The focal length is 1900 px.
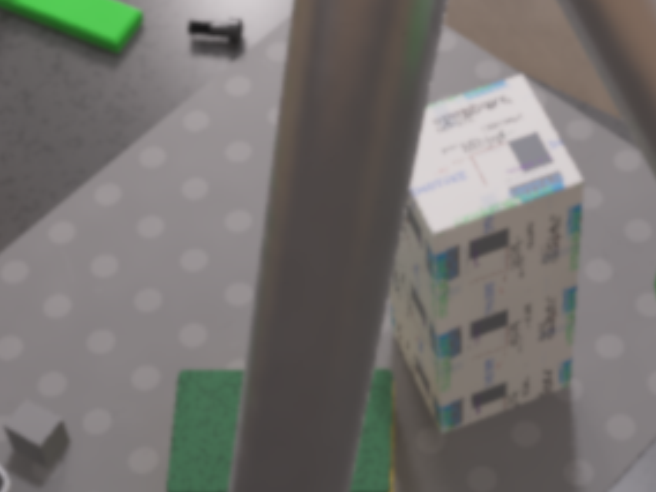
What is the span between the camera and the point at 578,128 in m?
1.122

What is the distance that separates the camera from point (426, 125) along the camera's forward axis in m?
0.896

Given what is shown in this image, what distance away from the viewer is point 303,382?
2.107 ft

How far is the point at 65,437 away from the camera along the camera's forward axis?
1016 millimetres

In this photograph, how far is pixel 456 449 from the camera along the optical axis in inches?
39.55
